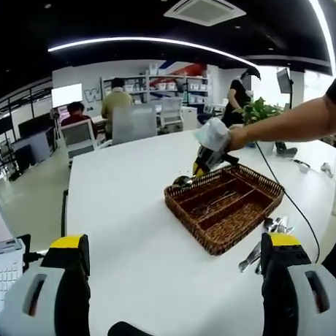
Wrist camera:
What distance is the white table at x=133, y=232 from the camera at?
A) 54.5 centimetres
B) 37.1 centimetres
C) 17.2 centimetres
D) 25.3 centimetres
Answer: B)
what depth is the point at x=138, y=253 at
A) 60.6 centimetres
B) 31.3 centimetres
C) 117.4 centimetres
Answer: B)
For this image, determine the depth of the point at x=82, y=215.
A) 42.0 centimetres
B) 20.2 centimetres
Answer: A)
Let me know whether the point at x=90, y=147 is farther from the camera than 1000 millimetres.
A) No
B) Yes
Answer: B)
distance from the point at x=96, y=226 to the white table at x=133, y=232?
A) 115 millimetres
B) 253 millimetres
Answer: A)
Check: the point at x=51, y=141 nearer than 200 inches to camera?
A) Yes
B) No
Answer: A)
